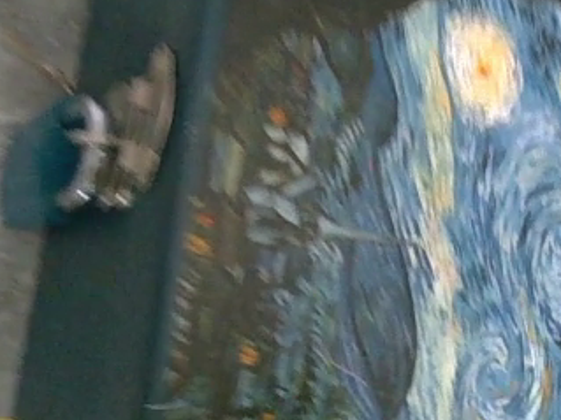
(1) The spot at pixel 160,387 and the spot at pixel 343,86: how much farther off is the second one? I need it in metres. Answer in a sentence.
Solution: My estimate is 0.021 m.
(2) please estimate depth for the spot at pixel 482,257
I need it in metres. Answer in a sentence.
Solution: Its depth is about 0.127 m.
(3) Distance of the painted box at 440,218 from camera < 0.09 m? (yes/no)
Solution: No.
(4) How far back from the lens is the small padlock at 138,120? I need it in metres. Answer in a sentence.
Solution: That's 0.109 m.
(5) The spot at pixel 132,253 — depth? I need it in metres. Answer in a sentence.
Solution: It's about 0.106 m away.
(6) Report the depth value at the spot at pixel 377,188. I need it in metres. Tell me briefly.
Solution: Roughly 0.114 m from the viewpoint.
